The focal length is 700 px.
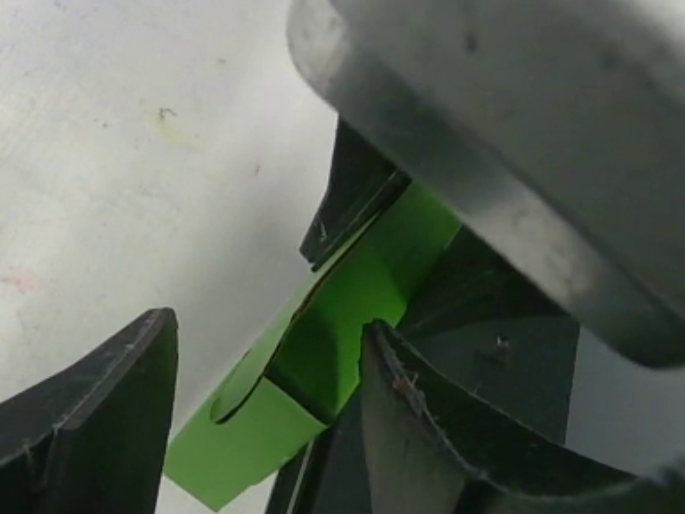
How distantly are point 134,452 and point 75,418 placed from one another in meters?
0.024

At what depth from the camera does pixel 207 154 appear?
1.026 feet

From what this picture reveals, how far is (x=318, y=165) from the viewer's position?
347 mm

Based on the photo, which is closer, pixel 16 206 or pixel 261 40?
pixel 16 206

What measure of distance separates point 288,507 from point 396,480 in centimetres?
20.6

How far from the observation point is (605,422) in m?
0.403

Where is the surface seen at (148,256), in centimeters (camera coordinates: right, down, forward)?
(-7.9, 0.0, 28.1)

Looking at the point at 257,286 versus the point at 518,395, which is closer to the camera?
the point at 257,286

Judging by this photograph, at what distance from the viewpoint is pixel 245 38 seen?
0.346 metres

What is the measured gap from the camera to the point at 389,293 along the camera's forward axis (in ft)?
0.583

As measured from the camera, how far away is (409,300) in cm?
18.1

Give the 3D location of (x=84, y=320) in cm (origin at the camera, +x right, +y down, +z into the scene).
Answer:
(-9.7, 2.4, 25.8)

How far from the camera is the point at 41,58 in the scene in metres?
0.282

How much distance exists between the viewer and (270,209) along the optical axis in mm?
322

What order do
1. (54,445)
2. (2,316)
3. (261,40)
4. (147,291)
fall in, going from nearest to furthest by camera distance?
(54,445) < (2,316) < (147,291) < (261,40)

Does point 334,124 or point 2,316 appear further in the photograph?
point 334,124

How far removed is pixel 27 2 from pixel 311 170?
0.147m

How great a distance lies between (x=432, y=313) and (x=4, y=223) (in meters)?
0.170

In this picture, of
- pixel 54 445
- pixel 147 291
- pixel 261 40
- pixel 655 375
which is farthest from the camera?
pixel 655 375

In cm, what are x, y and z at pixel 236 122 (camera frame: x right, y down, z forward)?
(-5.0, -6.3, 32.7)

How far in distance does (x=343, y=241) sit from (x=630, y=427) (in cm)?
30.8

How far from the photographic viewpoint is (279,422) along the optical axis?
0.160 meters

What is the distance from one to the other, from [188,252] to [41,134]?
2.97 inches
